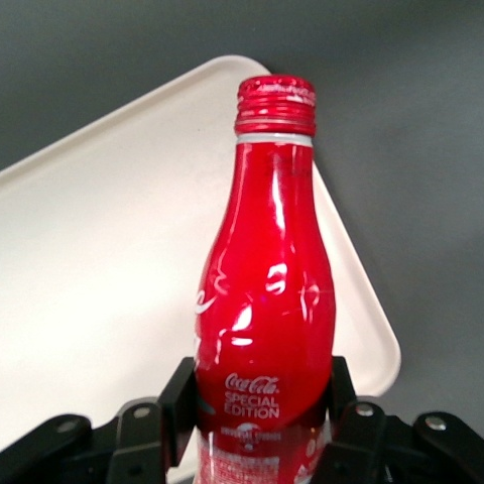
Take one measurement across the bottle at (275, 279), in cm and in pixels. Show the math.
Physical size ~ 4.3 cm
Endpoints: (202, 278), (332, 280)
Size in pixels = sqrt((332 - 202)**2 + (280 - 278)**2) = 130 px
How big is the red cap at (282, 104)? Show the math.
Physical size ~ 2.5 cm
Endpoints: (237, 103), (314, 105)
Size in pixels = sqrt((314 - 237)**2 + (105 - 103)**2) = 77 px
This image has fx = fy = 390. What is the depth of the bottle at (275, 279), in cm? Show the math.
Distance from the camera = focal length * physical size / size in pixels = 390 * 4.3 / 130 = 12.9 cm
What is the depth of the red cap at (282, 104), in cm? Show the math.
Distance from the camera = focal length * physical size / size in pixels = 390 * 2.5 / 77 = 12.7 cm
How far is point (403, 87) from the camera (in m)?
0.271
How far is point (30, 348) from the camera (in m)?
0.299
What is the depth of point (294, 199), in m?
0.123
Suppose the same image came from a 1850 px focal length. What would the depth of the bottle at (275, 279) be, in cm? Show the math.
Distance from the camera = focal length * physical size / size in pixels = 1850 * 4.3 / 130 = 61.2 cm
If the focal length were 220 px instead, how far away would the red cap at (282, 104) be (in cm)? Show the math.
Distance from the camera = focal length * physical size / size in pixels = 220 * 2.5 / 77 = 7.1 cm
